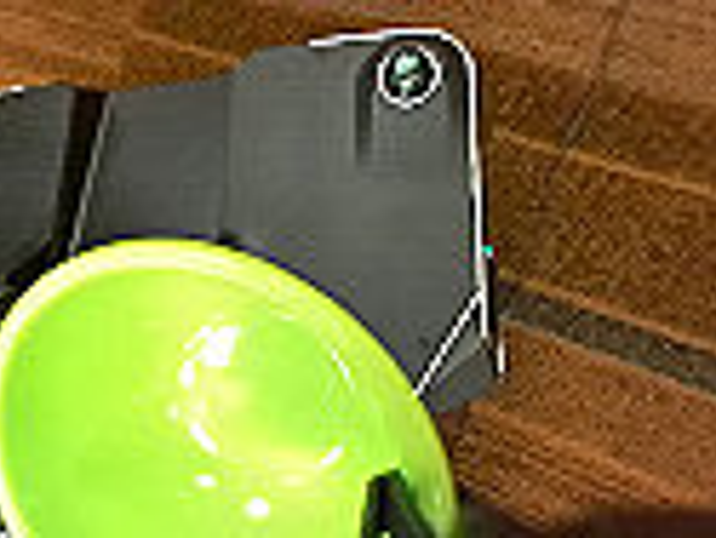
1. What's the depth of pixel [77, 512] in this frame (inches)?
5.4 in
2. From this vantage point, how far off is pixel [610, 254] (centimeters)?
66.9 cm
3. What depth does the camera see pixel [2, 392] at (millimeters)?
124 mm
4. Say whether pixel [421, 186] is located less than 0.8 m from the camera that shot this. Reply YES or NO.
YES
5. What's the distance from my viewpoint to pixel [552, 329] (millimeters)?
675 mm
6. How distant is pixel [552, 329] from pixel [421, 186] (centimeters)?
34.3 cm
